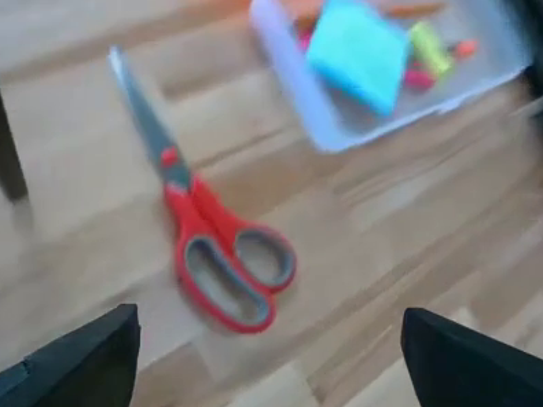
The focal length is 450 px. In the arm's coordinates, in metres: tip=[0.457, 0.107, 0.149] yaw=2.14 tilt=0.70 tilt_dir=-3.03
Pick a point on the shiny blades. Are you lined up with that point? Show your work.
Shiny blades: at (143, 116)
Where the gripper would land, going straight down: (161, 355)
Offset right in the picture ≈ -0.020 m
Offset up in the picture ≈ 0.146 m
Picture right, in the arm's axes = (cos(yaw), sin(yaw)) = (cos(2.14), sin(2.14)) = (-0.539, 0.842)
Picture up, in the arm's axes = (-sin(yaw), cos(yaw)) = (-0.842, -0.539)
Move = offset right × picture right + offset up × picture up = -0.020 × (-0.539, 0.842) + 0.146 × (-0.842, -0.539) = (-0.112, -0.096) m
Target = tip + move = (0.457, 0.107) + (-0.112, -0.096) = (0.345, 0.011) m
Length of the move = √((-0.112)² + (-0.096)²) = 0.148 m
Lined up (within 0.02 m)? 0.148 ≥ 0.02, so no
